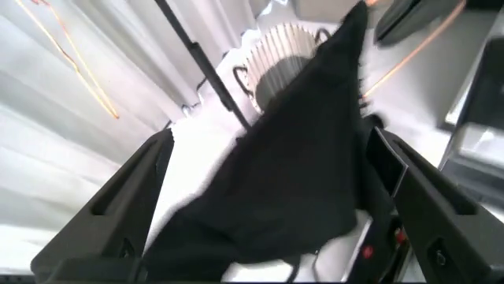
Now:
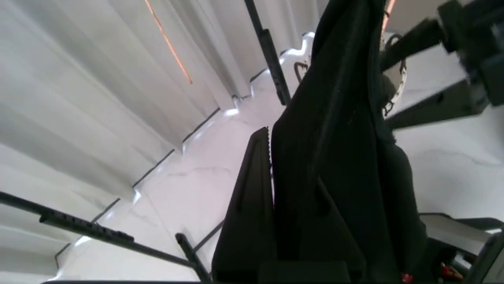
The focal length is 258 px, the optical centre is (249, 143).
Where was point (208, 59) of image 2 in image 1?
[148, 73]
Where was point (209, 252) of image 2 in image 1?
hidden
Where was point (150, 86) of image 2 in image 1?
[89, 111]
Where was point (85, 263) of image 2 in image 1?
out of view
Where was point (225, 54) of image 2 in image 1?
[166, 66]
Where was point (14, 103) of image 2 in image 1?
out of view
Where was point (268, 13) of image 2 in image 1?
[203, 18]
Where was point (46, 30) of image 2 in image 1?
out of view
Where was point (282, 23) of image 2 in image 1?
[218, 26]
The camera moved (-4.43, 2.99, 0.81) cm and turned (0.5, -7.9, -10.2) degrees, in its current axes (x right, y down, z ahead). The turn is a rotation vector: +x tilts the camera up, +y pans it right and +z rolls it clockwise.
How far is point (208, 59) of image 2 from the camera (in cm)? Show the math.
Match in image 1: (148, 73)
Lens distortion: small
Without the rotation = (148, 73) rotated by (-0.5, 7.9, 10.2) degrees = (200, 65)
Shift in x = 200 − 208 = -8 px, too small to triangulate
Depth ≈ 136.7 cm
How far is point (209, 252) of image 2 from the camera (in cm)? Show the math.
Match in image 1: hidden, so can't triangulate
Depth ≈ 118.1 cm
